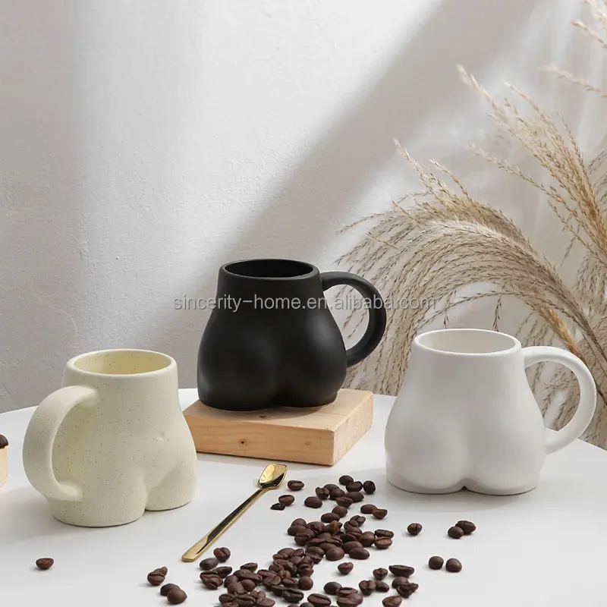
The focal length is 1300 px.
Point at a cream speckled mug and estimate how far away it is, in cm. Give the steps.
Position in the image: (112, 439)
Edges: (76, 524), (150, 351)
Size in pixels = √((150 - 76)² + (524 - 351)²) = 188 px
True size ≈ 11.3 cm
Distance = focal length × true size / size in pixels = 1300 × 11.3 / 188 = 78.1 cm
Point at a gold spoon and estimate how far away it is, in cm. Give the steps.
Position in the image: (216, 533)
Edges: (185, 561), (285, 466)
Size in pixels = √((285 - 185)² + (561 - 466)²) = 138 px
True size ≈ 8.6 cm
Distance = focal length × true size / size in pixels = 1300 × 8.6 / 138 = 81.0 cm
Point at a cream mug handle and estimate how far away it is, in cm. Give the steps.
Position in the image: (47, 437)
Edges: (42, 493), (67, 385)
Size in pixels = √((67 - 42)² + (493 - 385)²) = 111 px
True size ≈ 6.4 cm
Distance = focal length × true size / size in pixels = 1300 × 6.4 / 111 = 75.0 cm
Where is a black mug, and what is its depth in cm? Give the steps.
Position in the image: (279, 336)
Edges: (197, 372), (378, 294)
Size in pixels = √((378 - 197)² + (372 - 294)²) = 197 px
True size ≈ 13.7 cm
Distance = focal length × true size / size in pixels = 1300 × 13.7 / 197 = 90.4 cm
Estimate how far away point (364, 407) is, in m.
0.954
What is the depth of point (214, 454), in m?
0.907
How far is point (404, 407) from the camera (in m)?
0.833
